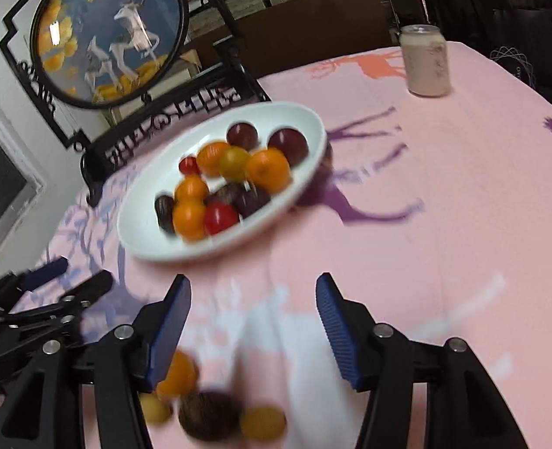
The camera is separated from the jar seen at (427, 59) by 24.2 cm.
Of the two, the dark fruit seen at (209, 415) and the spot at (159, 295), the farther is the spot at (159, 295).
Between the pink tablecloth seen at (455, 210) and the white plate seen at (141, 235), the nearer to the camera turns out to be the pink tablecloth.
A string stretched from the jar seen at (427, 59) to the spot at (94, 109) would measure 53.2 cm.
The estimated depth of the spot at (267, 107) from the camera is 33.3 cm.
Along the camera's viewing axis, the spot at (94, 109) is 37.3 cm out.
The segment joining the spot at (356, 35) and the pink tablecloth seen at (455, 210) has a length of 99.5 cm.
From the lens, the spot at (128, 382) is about 5.3 cm away.
